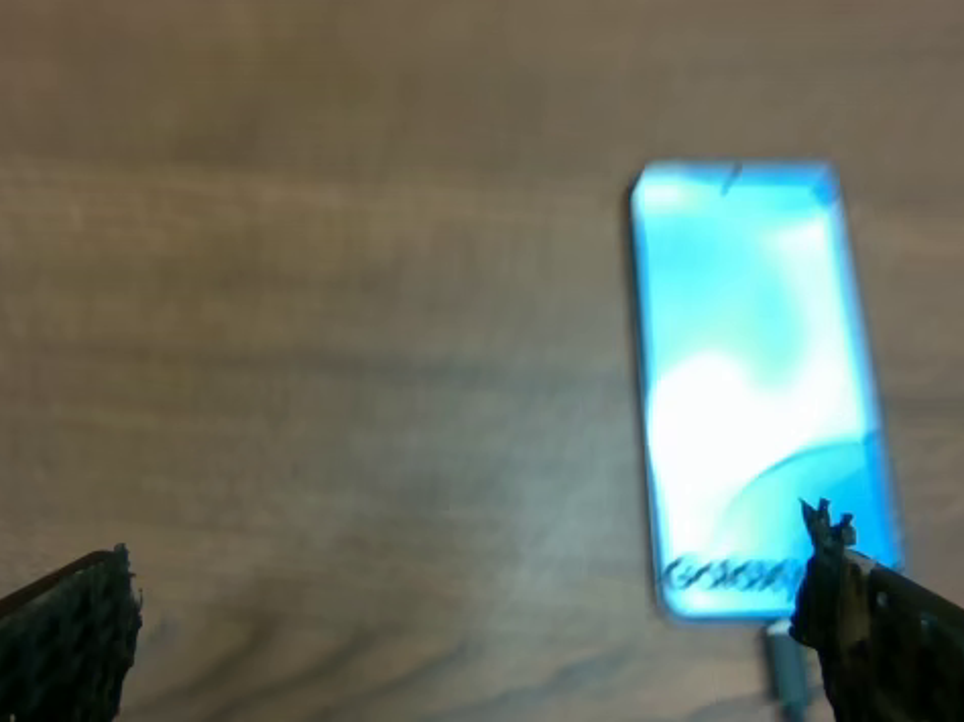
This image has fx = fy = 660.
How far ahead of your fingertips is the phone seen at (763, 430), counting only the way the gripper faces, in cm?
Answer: 11.8 centimetres
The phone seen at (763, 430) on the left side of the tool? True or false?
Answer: false
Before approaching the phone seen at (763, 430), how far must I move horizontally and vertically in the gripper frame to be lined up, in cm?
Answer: 10.6 centimetres right, 4.7 centimetres down
